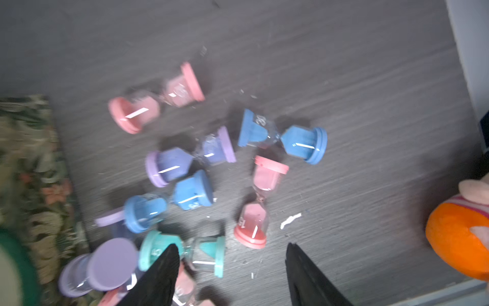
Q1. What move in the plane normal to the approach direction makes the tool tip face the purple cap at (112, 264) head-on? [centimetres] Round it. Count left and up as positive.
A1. [13, -9]

